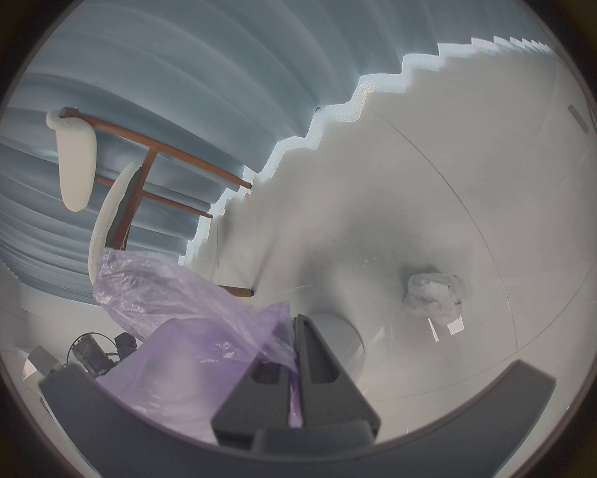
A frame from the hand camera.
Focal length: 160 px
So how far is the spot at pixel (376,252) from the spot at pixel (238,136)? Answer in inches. ~21.0 inches
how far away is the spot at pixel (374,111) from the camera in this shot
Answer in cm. ~36.7 centimeters
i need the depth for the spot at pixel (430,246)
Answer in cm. ~24.5 centimeters
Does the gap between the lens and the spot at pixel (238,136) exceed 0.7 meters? nope
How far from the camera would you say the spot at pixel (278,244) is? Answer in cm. ~47.4 centimeters
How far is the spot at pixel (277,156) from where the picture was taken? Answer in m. ~0.583 meters
